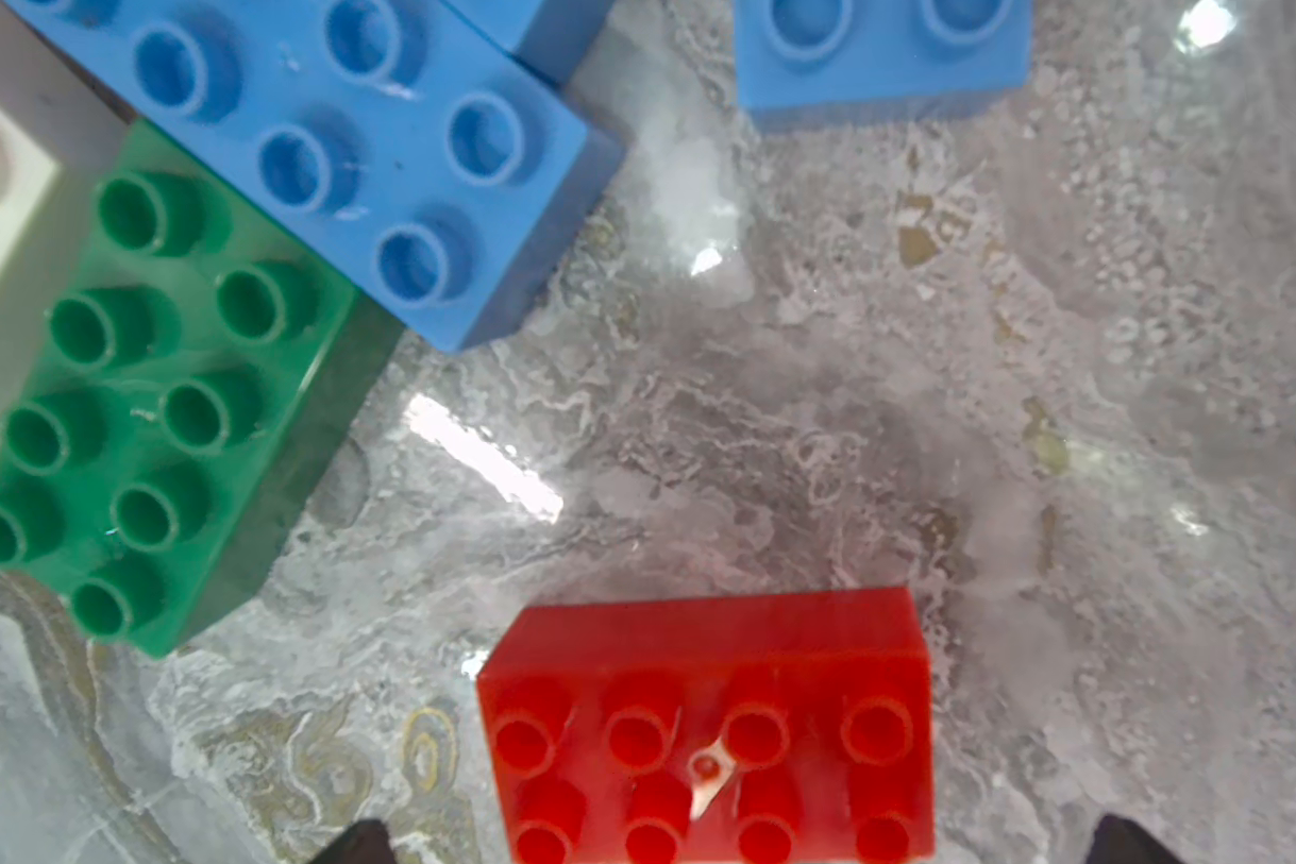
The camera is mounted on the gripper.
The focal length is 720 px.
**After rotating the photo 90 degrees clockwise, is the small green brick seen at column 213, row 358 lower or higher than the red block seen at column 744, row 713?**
Higher.

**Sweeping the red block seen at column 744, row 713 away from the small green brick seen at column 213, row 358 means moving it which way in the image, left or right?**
Right.

